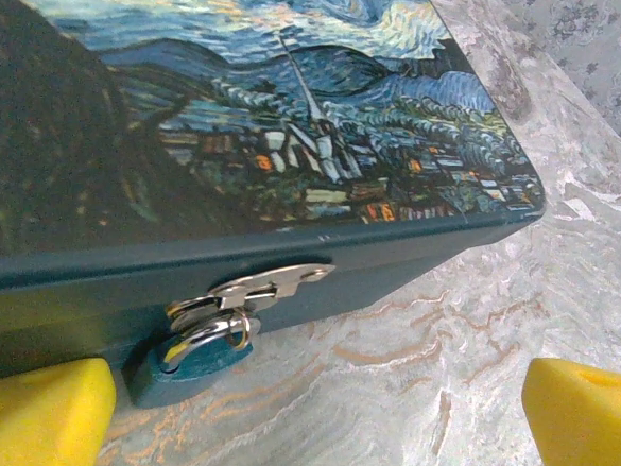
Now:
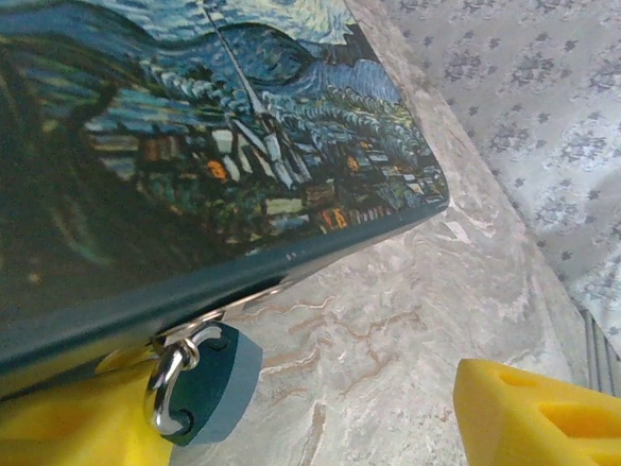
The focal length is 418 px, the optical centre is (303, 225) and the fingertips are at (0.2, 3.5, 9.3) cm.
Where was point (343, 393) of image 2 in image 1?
[466, 381]
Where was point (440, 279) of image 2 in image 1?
[561, 263]
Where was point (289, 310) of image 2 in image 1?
[409, 306]
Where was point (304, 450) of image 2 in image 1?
[434, 434]
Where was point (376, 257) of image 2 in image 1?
[490, 247]
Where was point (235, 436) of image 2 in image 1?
[372, 420]
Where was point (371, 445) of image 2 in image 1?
[498, 431]
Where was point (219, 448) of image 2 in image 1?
[360, 430]
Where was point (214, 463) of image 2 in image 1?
[358, 442]
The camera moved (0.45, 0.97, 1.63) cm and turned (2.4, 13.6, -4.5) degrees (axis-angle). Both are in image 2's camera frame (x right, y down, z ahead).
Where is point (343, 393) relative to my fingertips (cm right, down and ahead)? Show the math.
Same point in image 1: (466, 381)
Lens distortion: small
Corrected for the turn = (466, 381) rotated by (-2.4, -13.6, 4.5) degrees = (349, 400)
Disparity in y = 400 - 393 = 7 px, too small to triangulate
Depth ≈ 15.8 cm
Right of the camera = (x - centre x) · depth / focal length = (343 - 303) · 15.8 / 418 = 1.5 cm
Down from the camera = (y - centre y) · depth / focal length = (393 - 225) · 15.8 / 418 = 6.4 cm
From the fingertips = (right, down, depth) - fingertips = (1.5, 6.4, 15.8) - (0.2, 3.5, 9.3) = (1.3, 2.9, 6.5) cm
Between the fingers? no
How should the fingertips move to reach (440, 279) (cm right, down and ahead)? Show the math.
Same point in image 1: (561, 263)
Lens distortion: small
Corrected for the turn = (561, 263) rotated by (-2.4, -13.6, 4.5) degrees = (437, 290)
Disparity in y = 290 - 279 = 11 px
Pixels from centre = 290 - 225 = 65 px
Depth = (focal length · move down - pixels from centre · move ahead) / disparity = (418 · 0.97 - 65 · 1.63) / 11 = (405.46 - 105.95) / 11 = 299.51 / 11 = 27.2 cm
Right of the camera = (x - centre x) · depth / focal length = (440 - 303) · 27.2 / 418 = 8.9 cm
Down from the camera = (y - centre y) · depth / focal length = (279 - 225) · 27.2 / 418 = 3.5 cm
From the fingertips = (right, down, depth) - fingertips = (8.9, 3.5, 27.2) - (0.2, 3.5, 9.3) = (8.7, 0.0, 17.9) cm
Between the fingers? no
